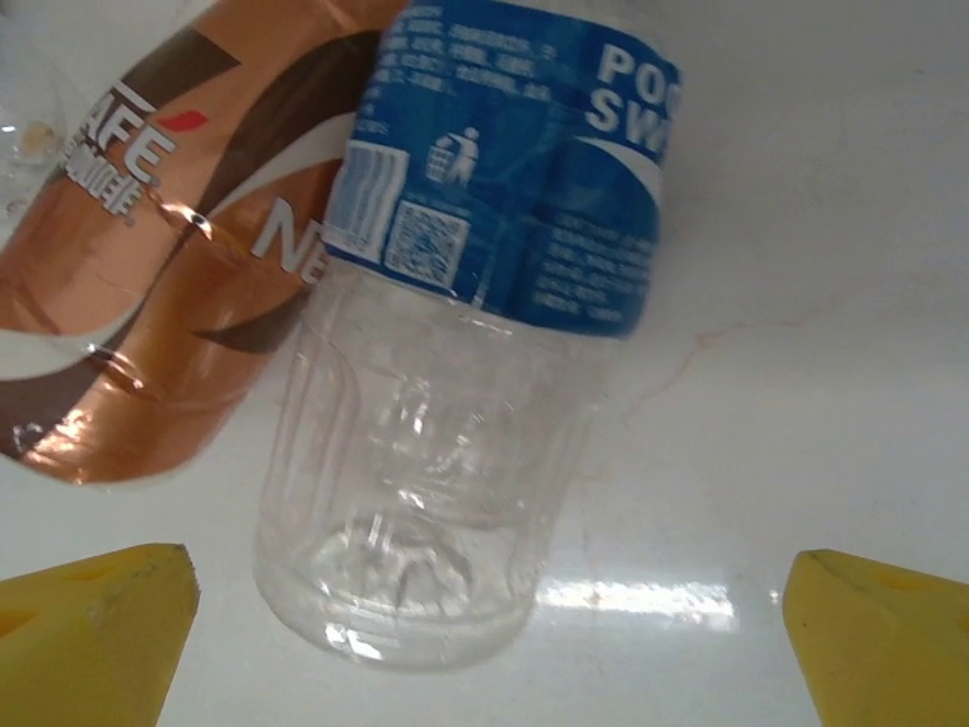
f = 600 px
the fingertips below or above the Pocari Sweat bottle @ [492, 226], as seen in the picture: below
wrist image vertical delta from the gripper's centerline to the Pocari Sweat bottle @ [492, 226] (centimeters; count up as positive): +5
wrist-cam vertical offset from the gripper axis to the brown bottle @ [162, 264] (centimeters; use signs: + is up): +4
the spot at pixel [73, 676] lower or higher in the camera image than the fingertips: lower
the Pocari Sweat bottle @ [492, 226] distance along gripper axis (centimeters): 3
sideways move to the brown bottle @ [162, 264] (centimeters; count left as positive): +6
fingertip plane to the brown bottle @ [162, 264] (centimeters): 4
